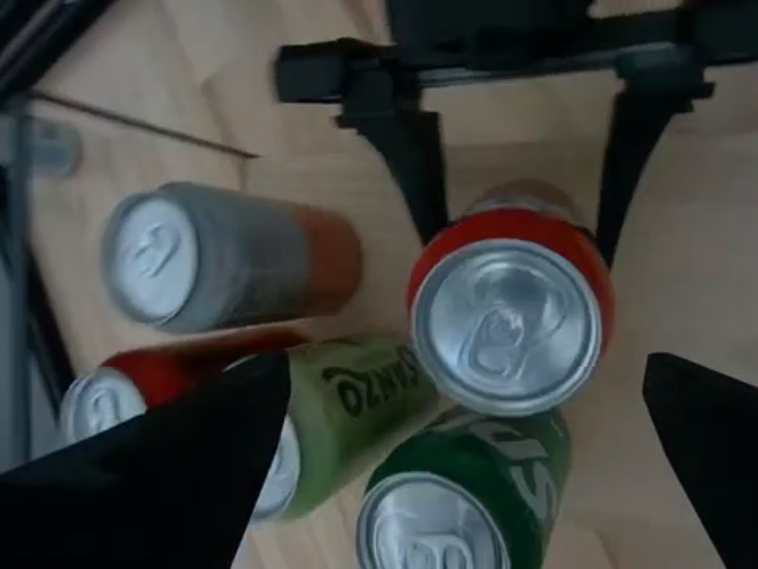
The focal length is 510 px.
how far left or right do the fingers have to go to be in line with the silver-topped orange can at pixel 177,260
left by 106 millimetres
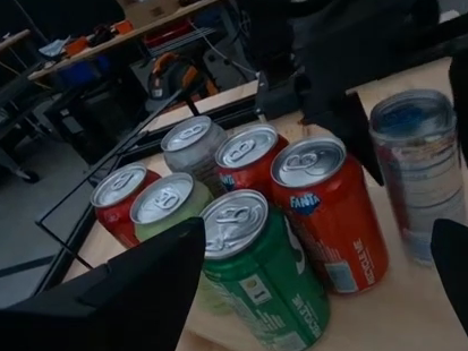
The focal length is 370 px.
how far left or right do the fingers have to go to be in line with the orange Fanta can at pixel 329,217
right by 16 millimetres
